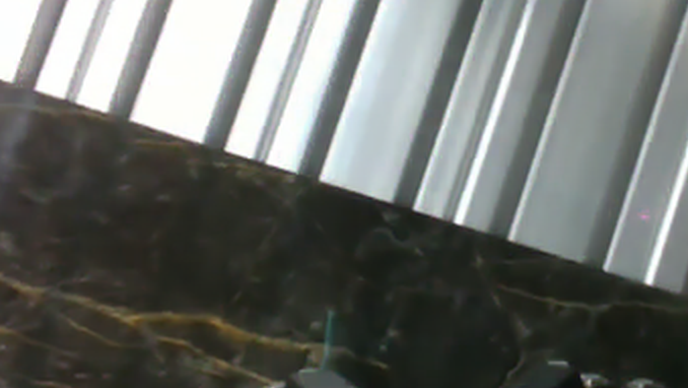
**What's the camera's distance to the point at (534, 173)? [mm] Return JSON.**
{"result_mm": 362}

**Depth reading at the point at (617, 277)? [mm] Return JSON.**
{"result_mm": 357}

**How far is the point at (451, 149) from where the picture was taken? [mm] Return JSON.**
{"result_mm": 365}

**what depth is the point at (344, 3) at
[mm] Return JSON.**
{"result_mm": 370}

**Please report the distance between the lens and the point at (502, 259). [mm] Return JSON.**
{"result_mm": 362}

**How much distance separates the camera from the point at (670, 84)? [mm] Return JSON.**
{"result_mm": 356}

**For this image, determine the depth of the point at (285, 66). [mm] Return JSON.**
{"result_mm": 373}

